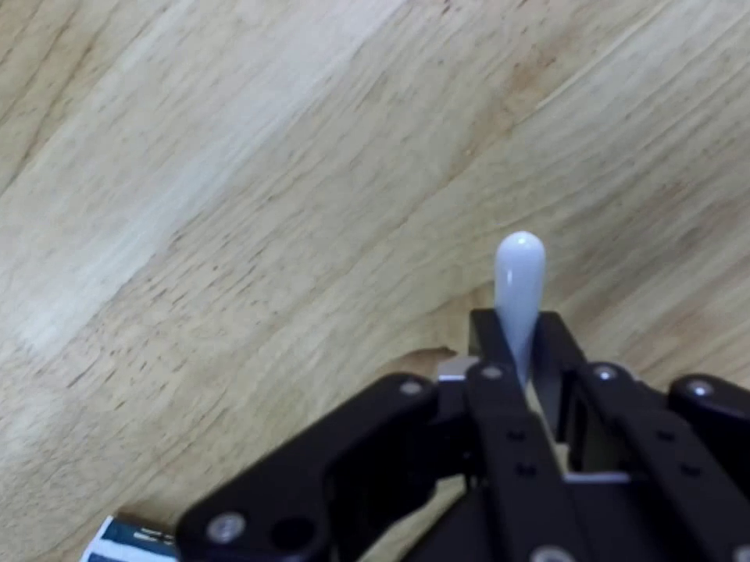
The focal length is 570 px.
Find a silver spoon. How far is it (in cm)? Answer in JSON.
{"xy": [520, 270], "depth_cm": 16.3}
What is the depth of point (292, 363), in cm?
21.9
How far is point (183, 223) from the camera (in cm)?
20.4
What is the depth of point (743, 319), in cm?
20.5
